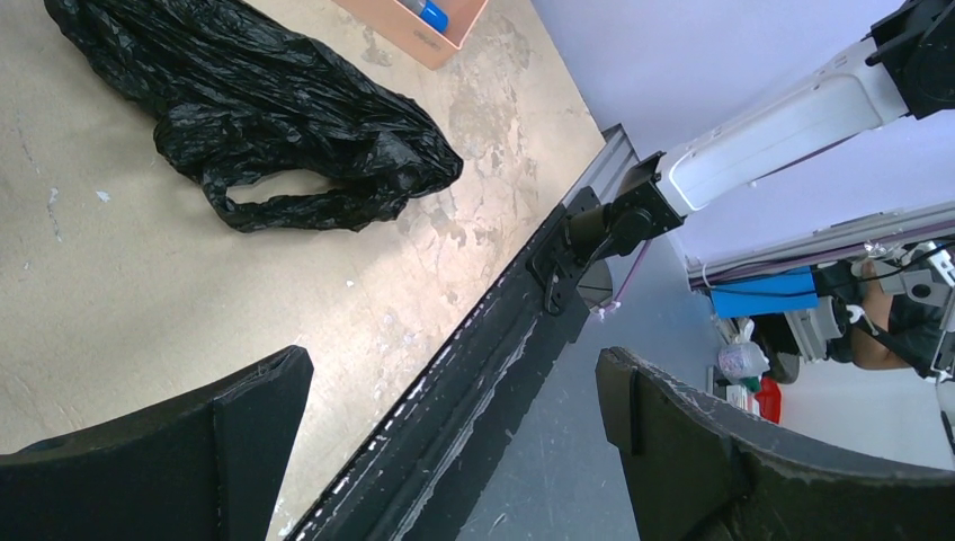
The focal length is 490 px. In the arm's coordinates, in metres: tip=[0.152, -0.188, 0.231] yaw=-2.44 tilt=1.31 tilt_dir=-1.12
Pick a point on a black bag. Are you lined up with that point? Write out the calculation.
Black bag: at (264, 106)
Going straight down, the gripper lands at: (224, 410)
Offset right in the image ≈ -0.029 m (measured in the arm's xy plane; from this camera angle, the point appears right of the landing spot)
Offset up in the image ≈ 0.180 m
Image right, in the arm's axes = (cos(yaw), sin(yaw)) = (cos(-2.44), sin(-2.44)) = (-0.764, -0.645)
Image up, in the arm's axes = (-sin(yaw), cos(yaw)) = (0.645, -0.764)
Move = offset right · image right + offset up · image up = -0.029 · (-0.764, -0.645) + 0.180 · (0.645, -0.764) = (0.138, -0.119) m
New position = tip + move = (0.152, -0.188) + (0.138, -0.119) = (0.290, -0.307) m
Length of the move = √(0.138² + (-0.119)²) = 0.182 m
Lined up (within 0.02 m)? 0.182 ≥ 0.02, so no
